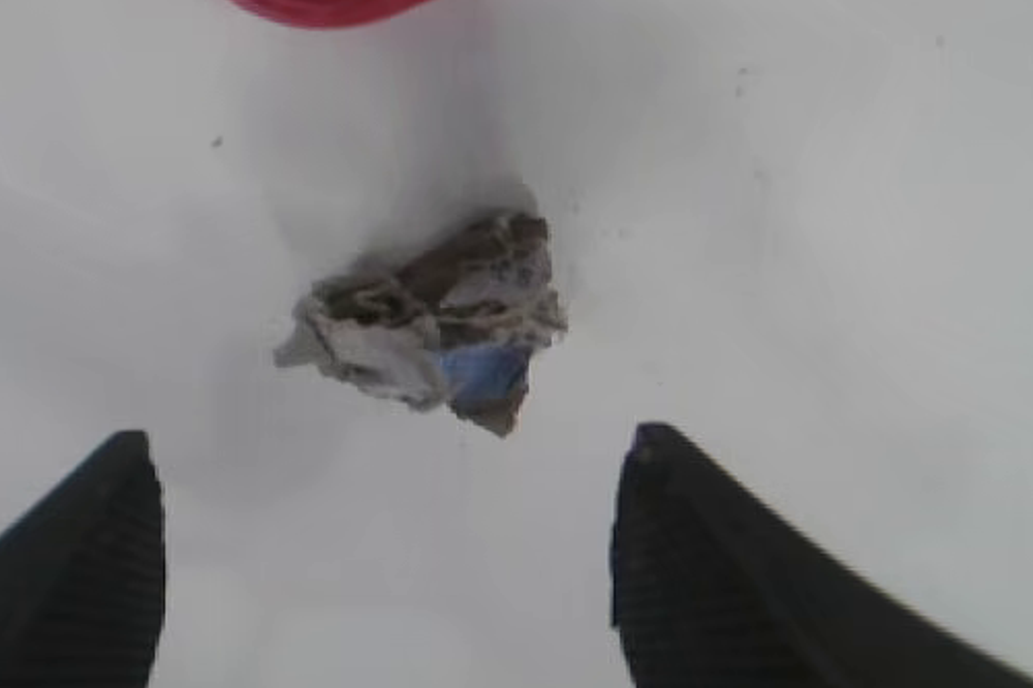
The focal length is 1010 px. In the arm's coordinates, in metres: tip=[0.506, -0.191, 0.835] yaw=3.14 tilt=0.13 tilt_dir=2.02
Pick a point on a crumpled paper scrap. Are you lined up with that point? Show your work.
Crumpled paper scrap: at (428, 329)
Going straight down, the gripper lands at: (370, 322)
Error right in the image ≈ 0.007 m
Error up in the image ≈ 0.004 m
Image right, in the arm's axes = (cos(yaw), sin(yaw)) = (cos(3.14), sin(3.14)) = (-1.000, 0.002)
Image up, in the arm's axes = (-sin(yaw), cos(yaw)) = (-0.002, -1.000)
Move = error right × image right + error up × image up = 0.007 × (-1.000, 0.002) + 0.004 × (-0.002, -1.000) = (-0.007, -0.004) m
New position = tip + move = (0.506, -0.191) + (-0.007, -0.004) = (0.499, -0.195) m
Distance to move = √((-0.007)² + (-0.004)²) = 0.008 m
Lined up (within 0.02 m)? 0.008 < 0.02, so yes
